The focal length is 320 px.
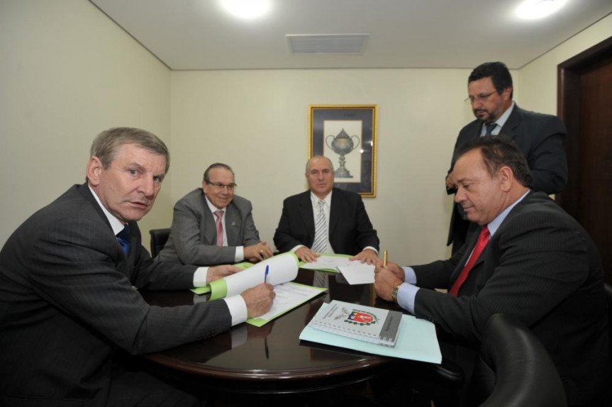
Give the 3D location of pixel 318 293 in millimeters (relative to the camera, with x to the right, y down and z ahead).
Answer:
(54, 383, 1340)

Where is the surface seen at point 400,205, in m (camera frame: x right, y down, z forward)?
(1.11, 0.02, 3.71)

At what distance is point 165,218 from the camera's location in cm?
362

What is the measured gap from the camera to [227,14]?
8.10ft

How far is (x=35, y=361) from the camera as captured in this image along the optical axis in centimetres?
90

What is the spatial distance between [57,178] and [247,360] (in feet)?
6.73

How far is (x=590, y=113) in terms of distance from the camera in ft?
9.16

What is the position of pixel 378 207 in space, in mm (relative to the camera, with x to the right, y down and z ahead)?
(850, 46, 3719)

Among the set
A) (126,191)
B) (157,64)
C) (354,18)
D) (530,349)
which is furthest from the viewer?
(157,64)

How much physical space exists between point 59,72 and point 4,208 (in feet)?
3.12

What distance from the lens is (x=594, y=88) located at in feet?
9.00

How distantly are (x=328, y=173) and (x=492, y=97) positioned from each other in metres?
1.29

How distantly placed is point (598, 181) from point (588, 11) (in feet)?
4.45

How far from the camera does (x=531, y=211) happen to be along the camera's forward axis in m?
1.00

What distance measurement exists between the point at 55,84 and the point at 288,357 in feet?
7.62

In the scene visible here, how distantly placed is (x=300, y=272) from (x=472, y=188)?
938 millimetres

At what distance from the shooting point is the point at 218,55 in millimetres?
3252

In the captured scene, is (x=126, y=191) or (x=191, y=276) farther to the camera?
(x=191, y=276)

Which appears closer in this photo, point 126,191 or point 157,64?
point 126,191

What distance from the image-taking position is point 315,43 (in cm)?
298

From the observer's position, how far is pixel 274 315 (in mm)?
1116

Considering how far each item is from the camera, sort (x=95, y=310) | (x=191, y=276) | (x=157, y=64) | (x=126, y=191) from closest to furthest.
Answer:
1. (x=95, y=310)
2. (x=126, y=191)
3. (x=191, y=276)
4. (x=157, y=64)

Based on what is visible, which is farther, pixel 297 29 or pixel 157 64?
pixel 157 64
